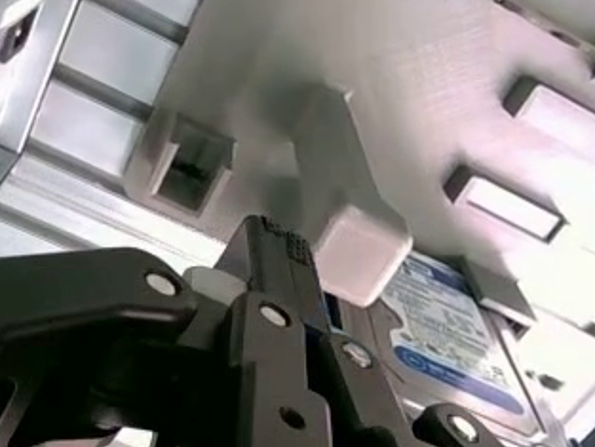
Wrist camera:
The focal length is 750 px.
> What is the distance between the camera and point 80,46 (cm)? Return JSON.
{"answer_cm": 34.2}
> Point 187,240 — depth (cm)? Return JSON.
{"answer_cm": 38.7}
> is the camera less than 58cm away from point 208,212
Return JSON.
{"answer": true}
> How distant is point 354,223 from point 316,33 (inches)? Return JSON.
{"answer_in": 5.6}
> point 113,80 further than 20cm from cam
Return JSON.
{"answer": true}
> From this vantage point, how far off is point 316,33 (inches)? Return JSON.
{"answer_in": 13.5}
